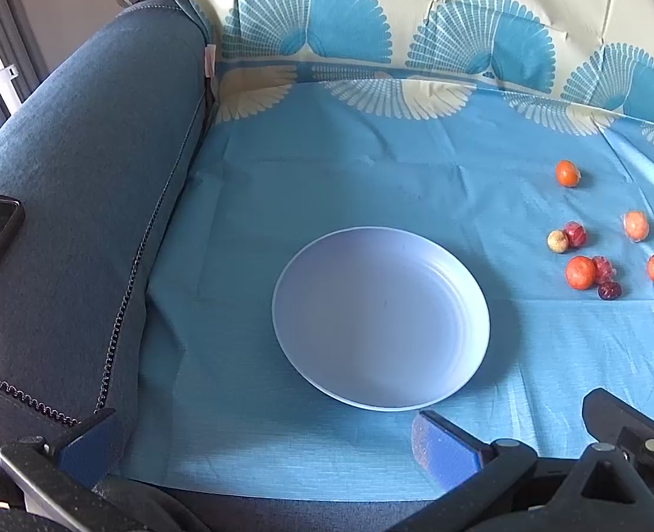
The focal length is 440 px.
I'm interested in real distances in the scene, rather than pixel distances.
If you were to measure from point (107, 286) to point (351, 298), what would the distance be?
222mm

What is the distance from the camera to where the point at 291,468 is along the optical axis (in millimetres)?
316

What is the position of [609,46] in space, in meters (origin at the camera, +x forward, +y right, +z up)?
(0.605, 0.520, 0.402)

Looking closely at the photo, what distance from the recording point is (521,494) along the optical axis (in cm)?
8.3

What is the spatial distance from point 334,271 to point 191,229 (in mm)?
173

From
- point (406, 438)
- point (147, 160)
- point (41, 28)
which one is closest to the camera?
point (406, 438)

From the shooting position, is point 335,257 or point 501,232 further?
point 501,232

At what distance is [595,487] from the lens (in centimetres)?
7.9

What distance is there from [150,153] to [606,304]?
0.535 meters

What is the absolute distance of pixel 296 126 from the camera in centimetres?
61.5

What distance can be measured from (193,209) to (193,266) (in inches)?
3.62

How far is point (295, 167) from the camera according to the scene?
555 mm

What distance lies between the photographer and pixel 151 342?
1.246 ft

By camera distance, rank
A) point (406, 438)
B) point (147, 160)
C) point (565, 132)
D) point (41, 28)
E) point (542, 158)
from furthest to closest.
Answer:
point (41, 28) → point (565, 132) → point (542, 158) → point (147, 160) → point (406, 438)

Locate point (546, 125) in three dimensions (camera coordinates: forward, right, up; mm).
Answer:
(648, 370, 237)

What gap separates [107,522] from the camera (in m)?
0.057

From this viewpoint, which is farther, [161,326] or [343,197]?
[343,197]

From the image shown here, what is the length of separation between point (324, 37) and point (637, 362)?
0.617m

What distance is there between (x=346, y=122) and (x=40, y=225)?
0.448 meters

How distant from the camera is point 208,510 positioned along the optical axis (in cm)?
29.5

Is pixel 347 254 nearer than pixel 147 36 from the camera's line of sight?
Yes

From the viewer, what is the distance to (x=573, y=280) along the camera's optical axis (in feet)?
1.432

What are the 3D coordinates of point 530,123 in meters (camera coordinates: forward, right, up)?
(0.647, 0.338, 0.237)
